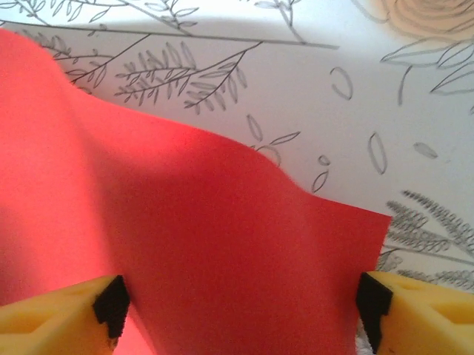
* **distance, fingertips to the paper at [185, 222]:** 2.9 centimetres.
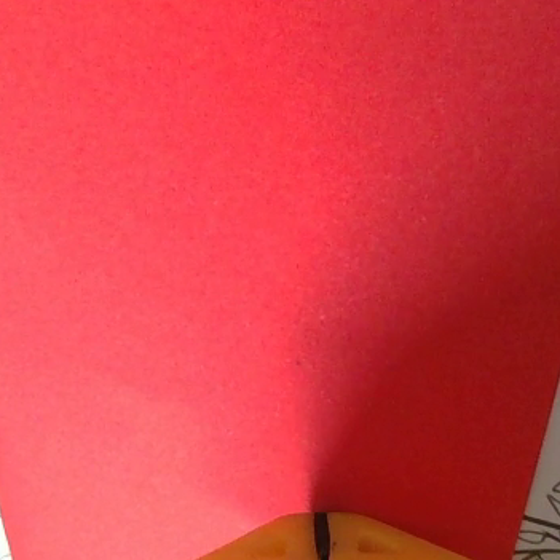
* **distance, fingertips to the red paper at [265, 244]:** 4.8 centimetres.
